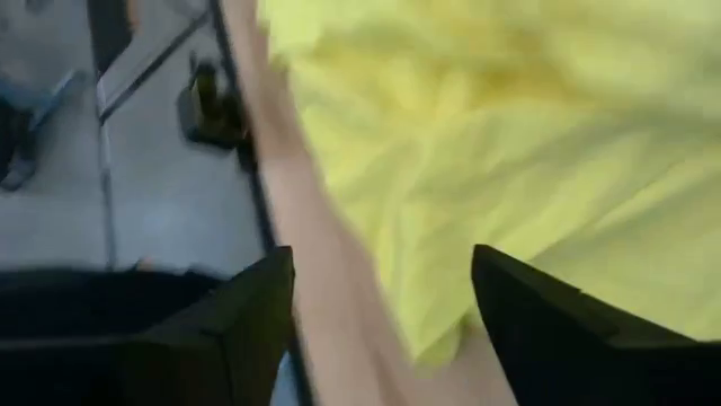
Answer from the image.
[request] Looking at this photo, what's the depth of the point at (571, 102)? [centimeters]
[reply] 17.0 cm
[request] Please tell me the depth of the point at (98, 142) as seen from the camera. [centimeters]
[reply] 215.9 cm
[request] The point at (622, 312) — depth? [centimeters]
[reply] 6.8 cm
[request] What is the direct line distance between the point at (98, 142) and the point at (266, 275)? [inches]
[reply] 102.5 in
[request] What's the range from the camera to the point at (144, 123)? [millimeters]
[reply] 1917 mm
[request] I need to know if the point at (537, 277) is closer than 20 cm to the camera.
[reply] Yes
